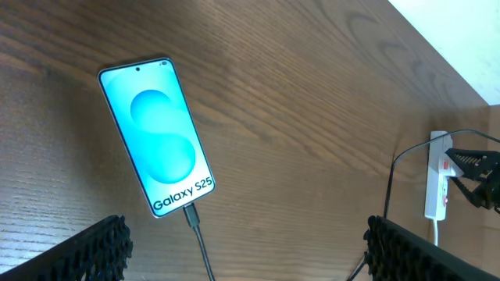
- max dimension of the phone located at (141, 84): 14.4 centimetres
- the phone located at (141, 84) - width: 6.7 centimetres
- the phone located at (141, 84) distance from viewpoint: 23.8 centimetres
